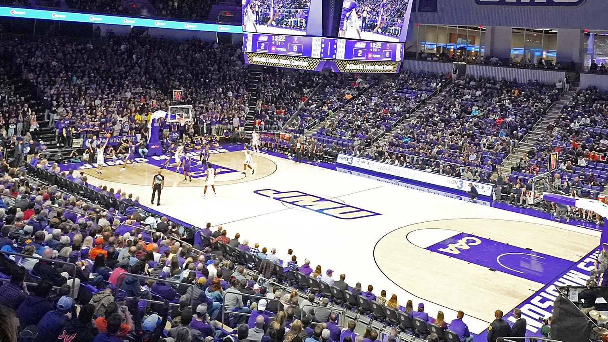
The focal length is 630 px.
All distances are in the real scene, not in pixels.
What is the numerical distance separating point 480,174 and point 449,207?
343 cm

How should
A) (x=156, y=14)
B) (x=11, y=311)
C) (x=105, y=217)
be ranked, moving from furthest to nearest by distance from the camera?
(x=156, y=14)
(x=105, y=217)
(x=11, y=311)

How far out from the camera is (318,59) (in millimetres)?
27389

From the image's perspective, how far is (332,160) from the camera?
34.7 metres

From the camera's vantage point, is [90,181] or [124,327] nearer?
[124,327]

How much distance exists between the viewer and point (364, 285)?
17832mm

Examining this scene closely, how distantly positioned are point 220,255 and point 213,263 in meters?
2.08

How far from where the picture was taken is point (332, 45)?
26.9m

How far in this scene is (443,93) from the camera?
127 feet

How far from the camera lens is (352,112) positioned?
38.4 metres

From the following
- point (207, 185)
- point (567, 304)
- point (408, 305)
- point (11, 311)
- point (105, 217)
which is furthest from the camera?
point (207, 185)

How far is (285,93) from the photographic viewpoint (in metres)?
42.3

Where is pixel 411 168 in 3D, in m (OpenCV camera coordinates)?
(5.38, -0.14, 31.27)

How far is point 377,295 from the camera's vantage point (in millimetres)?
16994

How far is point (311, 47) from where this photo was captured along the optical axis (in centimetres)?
2707

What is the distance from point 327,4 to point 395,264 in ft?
40.9

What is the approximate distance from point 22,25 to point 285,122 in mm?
16511

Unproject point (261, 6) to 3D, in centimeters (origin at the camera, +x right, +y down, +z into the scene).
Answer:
(-185, -724, 2776)

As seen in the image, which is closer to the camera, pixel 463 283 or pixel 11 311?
pixel 11 311

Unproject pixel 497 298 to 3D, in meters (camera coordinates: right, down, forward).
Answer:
(5.24, 3.47, 16.94)

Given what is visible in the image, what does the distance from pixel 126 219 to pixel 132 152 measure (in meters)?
15.5

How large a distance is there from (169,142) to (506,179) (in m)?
18.2

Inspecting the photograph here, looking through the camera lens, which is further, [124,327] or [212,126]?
[212,126]
